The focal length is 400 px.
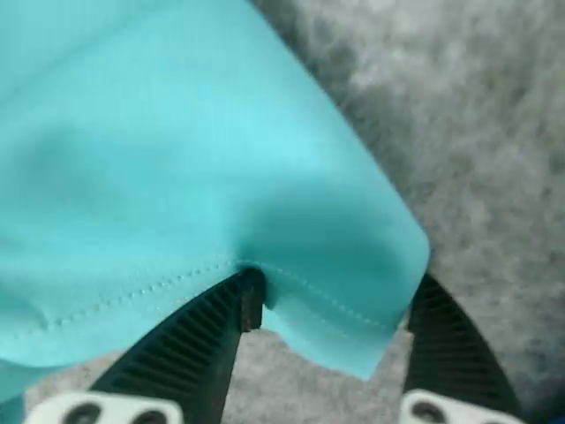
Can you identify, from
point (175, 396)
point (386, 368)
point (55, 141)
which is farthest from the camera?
point (386, 368)

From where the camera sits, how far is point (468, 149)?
0.098m

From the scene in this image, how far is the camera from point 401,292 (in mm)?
115

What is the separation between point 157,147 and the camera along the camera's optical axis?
103 millimetres

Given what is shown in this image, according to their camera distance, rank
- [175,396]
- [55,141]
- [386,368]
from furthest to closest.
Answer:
[386,368]
[55,141]
[175,396]

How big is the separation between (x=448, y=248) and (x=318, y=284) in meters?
0.039

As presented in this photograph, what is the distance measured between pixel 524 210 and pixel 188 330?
9.1 cm

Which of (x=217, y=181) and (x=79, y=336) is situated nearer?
(x=217, y=181)

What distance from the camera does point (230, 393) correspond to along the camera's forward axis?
0.149m

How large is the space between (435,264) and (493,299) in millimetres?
23

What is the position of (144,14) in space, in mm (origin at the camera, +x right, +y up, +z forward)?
(-31, 42, 84)

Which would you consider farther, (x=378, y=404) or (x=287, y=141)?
(x=378, y=404)

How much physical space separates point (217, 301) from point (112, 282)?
0.139ft

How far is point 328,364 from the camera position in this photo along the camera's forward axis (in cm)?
13.4

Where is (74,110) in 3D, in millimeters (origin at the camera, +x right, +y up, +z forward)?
(-53, 25, 98)

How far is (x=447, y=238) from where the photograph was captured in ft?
0.363

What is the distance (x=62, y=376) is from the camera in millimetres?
144

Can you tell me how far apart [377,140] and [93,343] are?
116 mm

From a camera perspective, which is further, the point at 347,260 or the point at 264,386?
the point at 264,386

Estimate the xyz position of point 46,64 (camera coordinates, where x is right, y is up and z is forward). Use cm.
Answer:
(-5.7, 3.5, 9.3)

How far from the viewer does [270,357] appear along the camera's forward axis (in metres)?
0.138

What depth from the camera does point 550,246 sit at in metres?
0.110

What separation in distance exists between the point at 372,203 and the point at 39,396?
14.8cm
